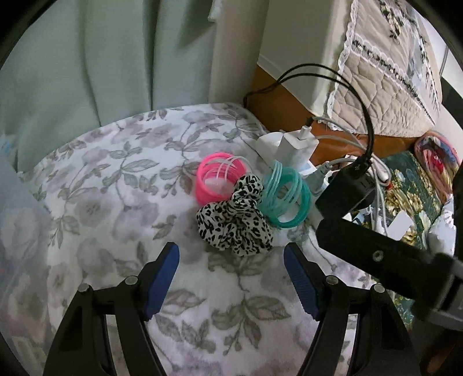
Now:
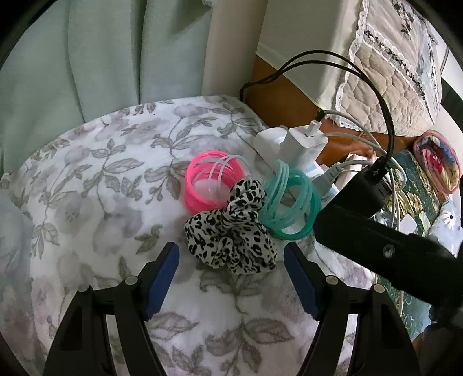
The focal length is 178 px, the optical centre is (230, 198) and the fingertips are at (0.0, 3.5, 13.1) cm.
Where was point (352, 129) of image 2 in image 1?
[345, 132]
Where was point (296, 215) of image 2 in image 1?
[289, 204]
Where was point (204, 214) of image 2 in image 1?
[212, 204]
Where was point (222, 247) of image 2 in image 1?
[227, 231]
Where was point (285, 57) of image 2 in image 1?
[282, 69]
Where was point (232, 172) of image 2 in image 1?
[236, 171]
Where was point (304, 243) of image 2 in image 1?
[299, 232]
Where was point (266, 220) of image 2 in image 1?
[264, 209]
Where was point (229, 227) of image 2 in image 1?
[234, 214]
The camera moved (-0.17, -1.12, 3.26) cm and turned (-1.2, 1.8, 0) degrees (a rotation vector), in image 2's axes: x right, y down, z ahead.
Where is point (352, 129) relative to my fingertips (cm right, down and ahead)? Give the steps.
In image 1: (345, 132)
Lens distortion: too large to triangulate
Estimated depth ≈ 22.8 cm
Right of the camera ≈ 20.2 cm
Down from the camera ≈ -11.5 cm
Offset = (right, down, depth) − fingertips = (20.2, -11.5, 22.8) − (0.0, 3.5, 13.1) = (20.2, -15.0, 9.7) cm
Between the fingers? no
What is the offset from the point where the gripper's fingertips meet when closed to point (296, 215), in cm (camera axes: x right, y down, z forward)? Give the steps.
In image 1: (289, 204)
Lens distortion: small
With the camera's turn undone = (289, 204) rotated by (1.2, -1.8, 0) degrees = (283, 200)
Parallax in y = 200 − 215 = -15 px
Pixels from centre = 200 − 198 = 2 px
Depth = (focal length × move down − pixels from centre × move ahead) ÷ parallax = (178 × (-1.12) − 2 × 3.26) ÷ (-15) = (-199.36 − 6.52) ÷ (-15) = -205.88 ÷ (-15) = 13.7 cm
Right of the camera ≈ 5.3 cm
Down from the camera ≈ 1.4 cm
Offset = (right, down, depth) − fingertips = (5.3, 1.4, 13.7) − (0.0, 3.5, 13.1) = (5.3, -2.1, 0.6) cm
Between the fingers? no
